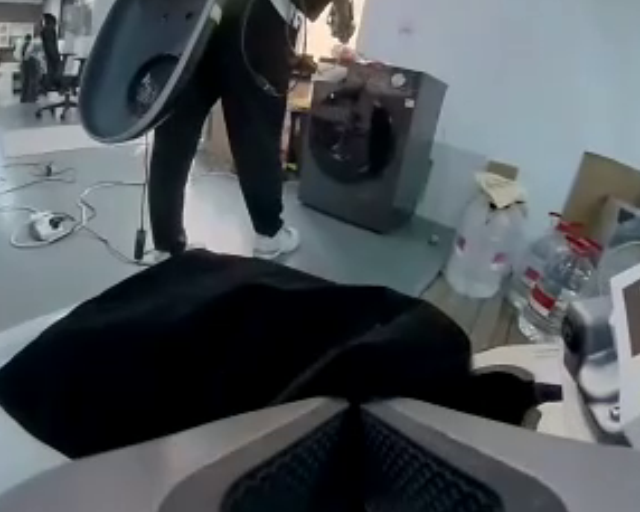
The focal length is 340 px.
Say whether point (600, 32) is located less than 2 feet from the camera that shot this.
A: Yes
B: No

B

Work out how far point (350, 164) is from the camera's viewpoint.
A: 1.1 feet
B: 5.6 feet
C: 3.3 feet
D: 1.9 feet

B

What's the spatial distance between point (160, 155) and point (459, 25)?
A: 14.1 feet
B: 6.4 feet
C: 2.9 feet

B

